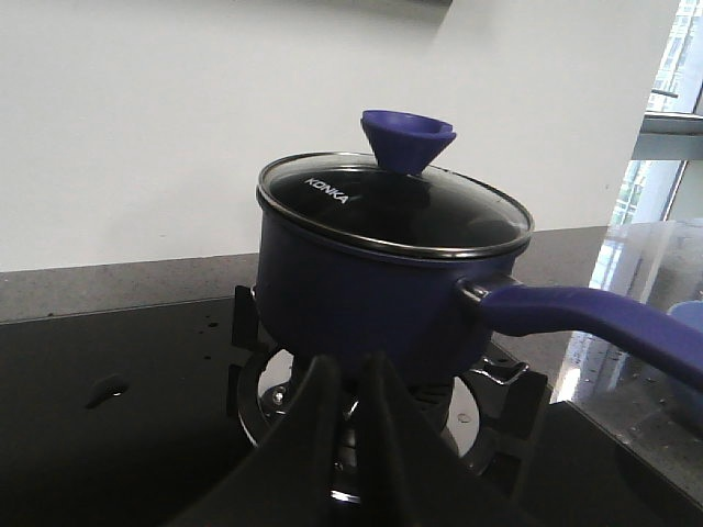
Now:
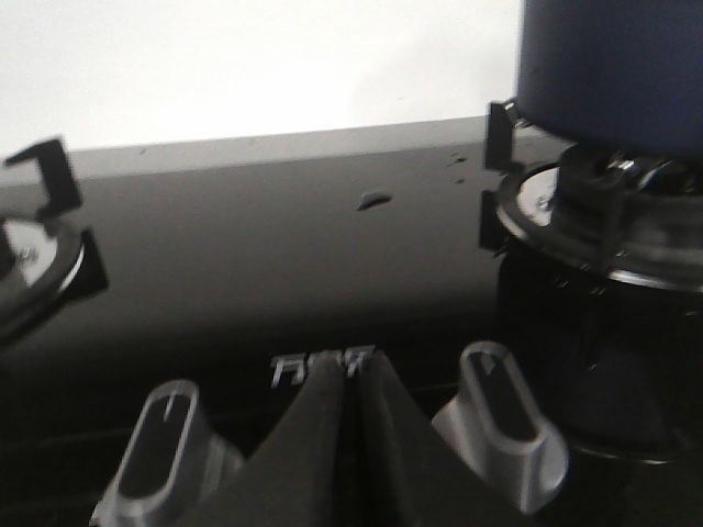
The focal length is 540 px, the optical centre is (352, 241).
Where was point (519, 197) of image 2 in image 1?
[261, 381]
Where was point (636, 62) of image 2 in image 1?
[339, 321]
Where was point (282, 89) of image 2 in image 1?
[20, 225]
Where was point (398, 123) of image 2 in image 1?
[158, 261]
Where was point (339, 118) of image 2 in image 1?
[91, 255]
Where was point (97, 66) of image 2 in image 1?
out of view
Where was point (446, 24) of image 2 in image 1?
[210, 173]
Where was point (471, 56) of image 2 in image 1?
[235, 202]
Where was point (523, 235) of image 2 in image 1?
[255, 440]
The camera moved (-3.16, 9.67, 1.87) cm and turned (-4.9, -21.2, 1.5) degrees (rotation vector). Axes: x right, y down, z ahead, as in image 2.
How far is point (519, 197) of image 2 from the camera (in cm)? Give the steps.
Same point in image 1: (261, 381)
Lens distortion: small
Corrected for the turn = (261, 381) rotated by (4.9, 21.2, -1.5) degrees = (466, 333)
Shift in y = 333 - 197 = 136 px
Pixels from centre = 333 - 241 = 92 px
Depth = (focal length · move down - pixels from centre · move ahead) / shift = (540 · 9.67 - 92 · 1.87) / 136 = (5221.8 - 172.04) / 136 = 5049.76 / 136 = 37.1 cm
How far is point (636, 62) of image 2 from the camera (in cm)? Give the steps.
Same point in image 1: (339, 321)
Lens distortion: small
Corrected for the turn = (339, 321) rotated by (4.9, 21.2, -1.5) degrees = (548, 275)
Shift in y = 275 - 62 = 213 px
Pixels from centre = 275 - 241 = 34 px
Depth = (focal length · move down - pixels from centre · move ahead) / shift = (540 · 9.67 - 34 · 1.87) / 213 = (5221.8 - 63.58) / 213 = 5158.22 / 213 = 24.2 cm
